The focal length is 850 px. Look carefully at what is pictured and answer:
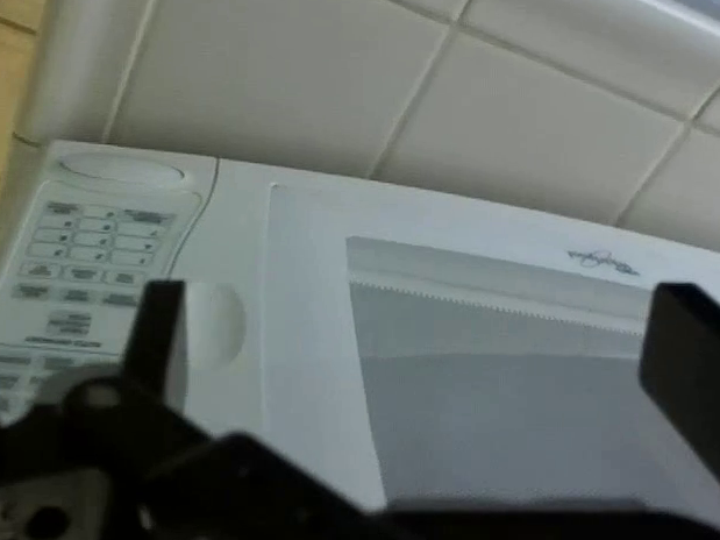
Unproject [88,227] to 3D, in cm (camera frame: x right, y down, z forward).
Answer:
(-13.0, -2.0, 39.5)

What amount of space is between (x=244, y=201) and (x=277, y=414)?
151mm

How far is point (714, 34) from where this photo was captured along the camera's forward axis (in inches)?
18.90

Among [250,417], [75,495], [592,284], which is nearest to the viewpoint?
[75,495]

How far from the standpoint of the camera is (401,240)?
470 millimetres

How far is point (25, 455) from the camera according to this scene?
0.11 metres

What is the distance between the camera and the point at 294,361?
352 mm

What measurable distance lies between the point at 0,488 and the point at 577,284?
0.43 metres

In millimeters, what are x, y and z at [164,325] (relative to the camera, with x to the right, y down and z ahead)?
(-31, 9, 135)

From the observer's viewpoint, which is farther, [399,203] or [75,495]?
[399,203]

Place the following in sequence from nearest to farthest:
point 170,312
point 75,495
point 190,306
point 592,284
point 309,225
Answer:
1. point 75,495
2. point 170,312
3. point 190,306
4. point 309,225
5. point 592,284

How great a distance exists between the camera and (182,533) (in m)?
0.09

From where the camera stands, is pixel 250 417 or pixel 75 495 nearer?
pixel 75 495

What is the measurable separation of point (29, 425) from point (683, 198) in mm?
491

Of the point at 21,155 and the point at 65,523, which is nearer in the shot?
the point at 65,523

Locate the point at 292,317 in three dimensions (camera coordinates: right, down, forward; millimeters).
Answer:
(-30, 20, 373)

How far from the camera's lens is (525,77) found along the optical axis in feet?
1.58

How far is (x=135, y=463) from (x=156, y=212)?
0.33m

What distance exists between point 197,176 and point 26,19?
1.04m

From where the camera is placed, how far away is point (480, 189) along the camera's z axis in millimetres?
522

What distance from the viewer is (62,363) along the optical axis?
32.8 centimetres

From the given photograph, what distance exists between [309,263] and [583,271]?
0.578 feet

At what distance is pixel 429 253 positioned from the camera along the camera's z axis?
474 millimetres
